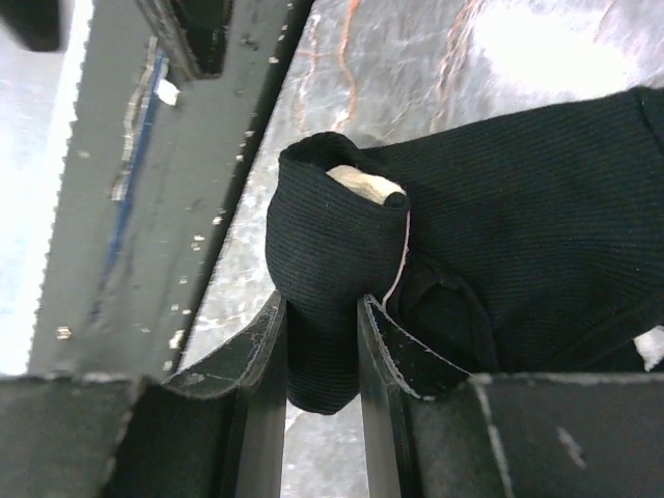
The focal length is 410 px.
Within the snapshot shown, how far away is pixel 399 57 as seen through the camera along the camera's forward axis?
14.9 centimetres

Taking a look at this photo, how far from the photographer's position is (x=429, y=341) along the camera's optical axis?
5.47 inches

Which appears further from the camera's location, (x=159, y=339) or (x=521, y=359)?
(x=159, y=339)

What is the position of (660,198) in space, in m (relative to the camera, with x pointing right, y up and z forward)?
(0.089, 0.014, 0.109)

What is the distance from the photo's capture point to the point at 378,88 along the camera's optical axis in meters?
0.154

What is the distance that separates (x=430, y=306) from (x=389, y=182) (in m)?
0.045

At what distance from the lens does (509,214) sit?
0.126m

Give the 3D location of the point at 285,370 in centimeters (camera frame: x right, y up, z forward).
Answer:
(-1.2, -3.4, 11.4)

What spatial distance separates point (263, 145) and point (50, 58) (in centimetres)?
15.1

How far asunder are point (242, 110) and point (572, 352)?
0.158m

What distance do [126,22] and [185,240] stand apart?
0.112 meters

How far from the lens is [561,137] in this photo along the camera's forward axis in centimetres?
12.0

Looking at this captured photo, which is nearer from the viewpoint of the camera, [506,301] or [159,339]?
[506,301]

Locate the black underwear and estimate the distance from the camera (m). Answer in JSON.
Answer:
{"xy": [540, 208], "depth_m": 0.122}

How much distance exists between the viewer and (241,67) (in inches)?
7.01

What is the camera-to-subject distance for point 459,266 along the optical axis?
0.135 meters

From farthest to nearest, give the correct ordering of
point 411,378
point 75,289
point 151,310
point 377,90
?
1. point 75,289
2. point 151,310
3. point 377,90
4. point 411,378

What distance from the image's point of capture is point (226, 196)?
19.1 cm
